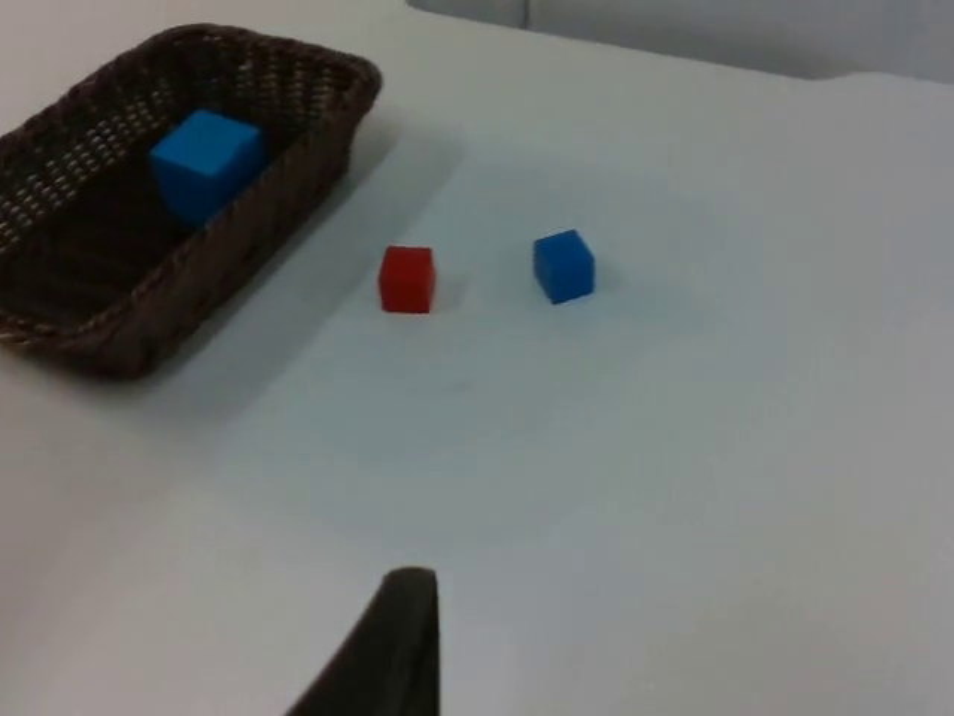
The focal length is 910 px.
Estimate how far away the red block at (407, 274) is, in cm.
55.5
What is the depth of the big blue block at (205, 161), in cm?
58.5
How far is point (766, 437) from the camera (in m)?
0.48
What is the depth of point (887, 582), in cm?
42.0
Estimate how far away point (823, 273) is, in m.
0.56
